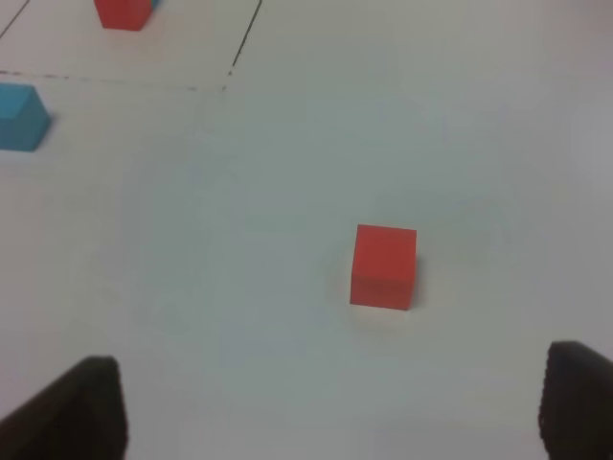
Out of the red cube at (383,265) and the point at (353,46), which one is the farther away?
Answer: the point at (353,46)
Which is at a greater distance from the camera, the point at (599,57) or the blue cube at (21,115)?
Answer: the point at (599,57)
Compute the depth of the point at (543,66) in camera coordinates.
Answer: around 22 in
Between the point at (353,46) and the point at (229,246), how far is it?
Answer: around 11 in
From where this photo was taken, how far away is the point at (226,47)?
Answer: around 23 in
